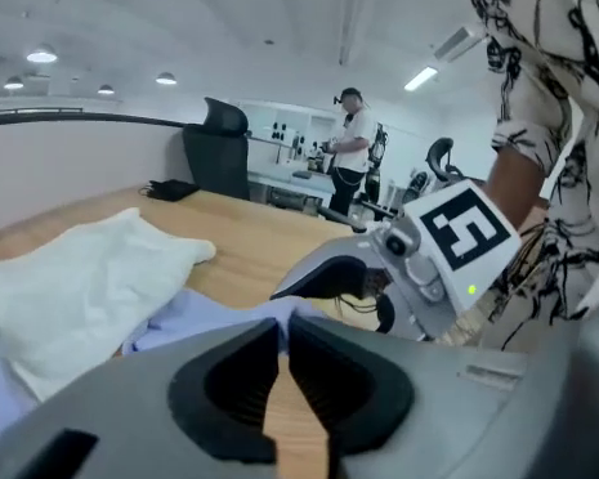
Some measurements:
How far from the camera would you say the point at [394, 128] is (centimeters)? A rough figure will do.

Around 408 cm.

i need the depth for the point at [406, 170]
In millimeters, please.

The point at [406, 170] sits about 4344 mm away.

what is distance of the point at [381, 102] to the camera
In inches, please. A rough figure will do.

152 in from the camera.

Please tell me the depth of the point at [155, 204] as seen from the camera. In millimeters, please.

469 mm.

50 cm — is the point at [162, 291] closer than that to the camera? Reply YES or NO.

YES

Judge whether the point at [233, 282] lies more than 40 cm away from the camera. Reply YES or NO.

NO

